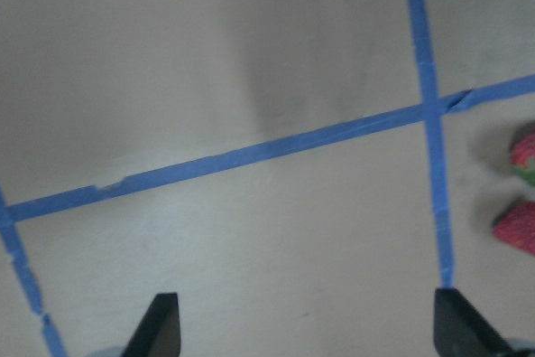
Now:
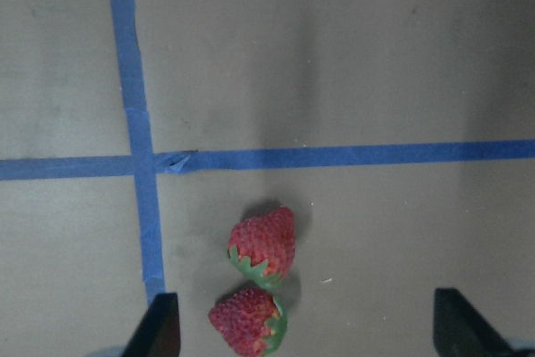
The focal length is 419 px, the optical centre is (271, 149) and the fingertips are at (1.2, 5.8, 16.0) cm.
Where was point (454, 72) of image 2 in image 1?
out of view
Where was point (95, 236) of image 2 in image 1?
[392, 181]
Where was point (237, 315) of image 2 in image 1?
[532, 221]
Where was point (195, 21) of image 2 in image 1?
out of view
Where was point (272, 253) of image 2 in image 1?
out of view
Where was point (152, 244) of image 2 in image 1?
[439, 179]
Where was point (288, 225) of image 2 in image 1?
out of view
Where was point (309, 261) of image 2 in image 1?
out of view
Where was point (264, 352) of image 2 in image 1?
out of view
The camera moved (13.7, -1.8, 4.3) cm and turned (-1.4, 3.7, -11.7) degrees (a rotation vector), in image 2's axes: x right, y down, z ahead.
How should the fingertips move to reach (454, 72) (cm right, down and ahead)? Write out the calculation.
In image 1: out of view, so can't triangulate
Depth by eye ≈ 19.3 cm
Right of the camera = (x - centre x) · depth / focal length = (454 - 271) · 19.3 / 419 = 8.4 cm
Down from the camera = (y - centre y) · depth / focal length = (72 - 149) · 19.3 / 419 = -3.5 cm
From the fingertips = (right, down, depth) - fingertips = (8.4, -3.5, 19.3) - (1.2, 5.8, 16.0) = (7.2, -9.3, 3.3) cm
Between the fingers? no
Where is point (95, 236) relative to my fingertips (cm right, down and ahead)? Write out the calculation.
In image 1: (392, 181)
Lens distortion: small
Corrected for the turn = (392, 181) rotated by (1.4, -3.7, 11.7) degrees = (355, 191)
Parallax in x = 355 - 95 = 260 px
Pixels from centre = 355 - 271 = 84 px
Depth = (focal length · move right - pixels from centre · move ahead) / parallax = (419 · 13.7 - 84 · 4.3) / 260 = (5740.3 - 361.2) / 260 = 5379.1 / 260 = 20.7 cm
Right of the camera = (x - centre x) · depth / focal length = (95 - 271) · 20.7 / 419 = -8.7 cm
Down from the camera = (y - centre y) · depth / focal length = (236 - 149) · 20.7 / 419 = 4.3 cm
From the fingertips = (right, down, depth) - fingertips = (-8.7, 4.3, 20.7) - (1.2, 5.8, 16.0) = (-9.9, -1.5, 4.7) cm
Between the fingers? no
